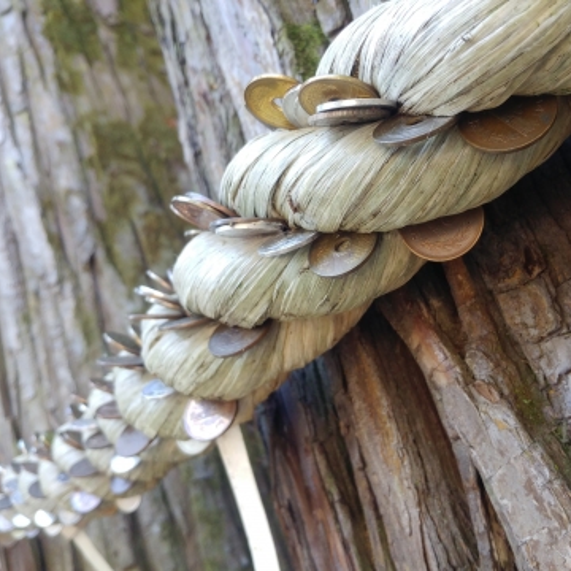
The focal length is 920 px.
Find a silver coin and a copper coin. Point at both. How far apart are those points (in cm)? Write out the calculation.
Silver coin: at (349, 116), depth ≈ 22.0 cm
Copper coin: at (509, 124), depth ≈ 22.6 cm
Difference in the image plane ≈ 3.9 cm
Depth difference = 22.6 − 22.0 = 0.6 cm
Straight-line distance = √(difference in the image plane² + depth difference²) = √(3.9² + 0.6²) = 3.9 cm
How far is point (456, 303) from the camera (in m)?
0.29
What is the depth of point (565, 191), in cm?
28.0
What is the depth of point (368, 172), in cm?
22.9
